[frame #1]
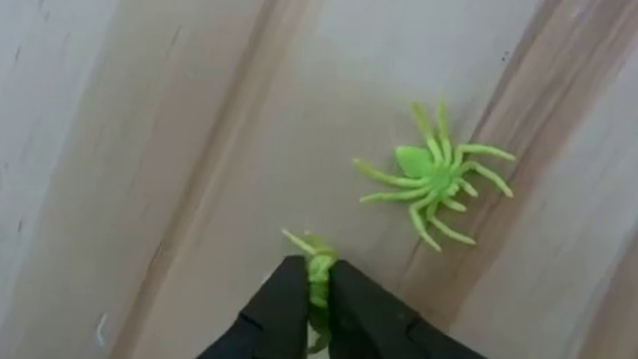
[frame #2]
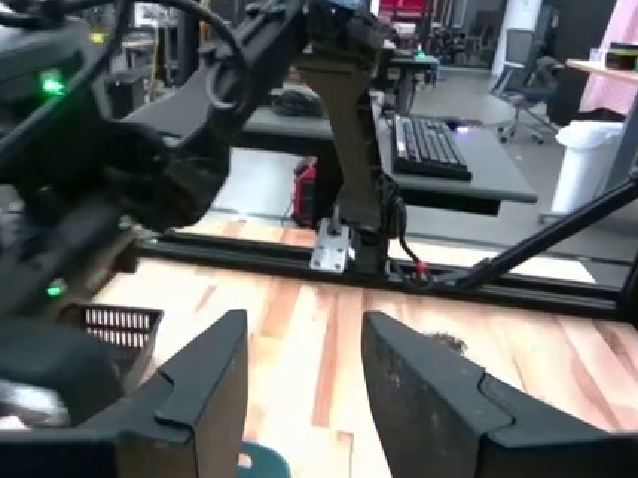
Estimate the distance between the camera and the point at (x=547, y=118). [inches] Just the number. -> 196.4
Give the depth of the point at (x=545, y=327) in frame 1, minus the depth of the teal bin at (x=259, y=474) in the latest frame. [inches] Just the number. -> -10.1
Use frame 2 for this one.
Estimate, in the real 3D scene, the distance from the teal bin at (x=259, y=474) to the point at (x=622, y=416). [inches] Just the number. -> 15.4
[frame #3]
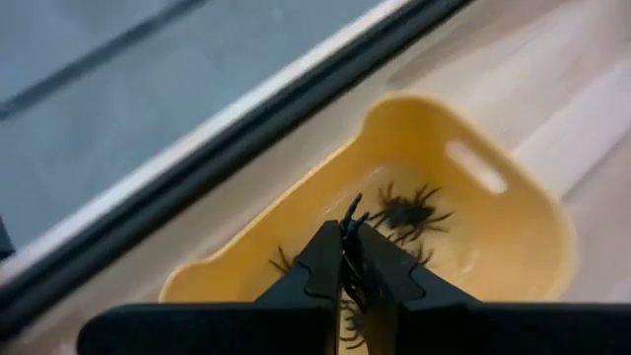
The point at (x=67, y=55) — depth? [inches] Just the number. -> 39.1
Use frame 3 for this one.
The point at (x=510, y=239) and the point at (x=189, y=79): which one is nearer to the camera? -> point at (x=510, y=239)
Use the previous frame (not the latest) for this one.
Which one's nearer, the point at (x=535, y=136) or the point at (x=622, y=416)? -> point at (x=622, y=416)
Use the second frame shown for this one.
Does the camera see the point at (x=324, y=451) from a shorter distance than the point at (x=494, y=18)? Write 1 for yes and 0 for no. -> 1
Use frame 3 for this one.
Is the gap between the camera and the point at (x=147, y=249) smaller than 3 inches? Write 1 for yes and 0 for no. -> 0
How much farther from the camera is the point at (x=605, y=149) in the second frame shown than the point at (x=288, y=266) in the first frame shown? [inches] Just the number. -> 118.1
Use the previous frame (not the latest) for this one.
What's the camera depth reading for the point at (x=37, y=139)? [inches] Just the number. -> 7.7
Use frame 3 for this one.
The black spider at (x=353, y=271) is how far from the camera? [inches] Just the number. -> 3.6
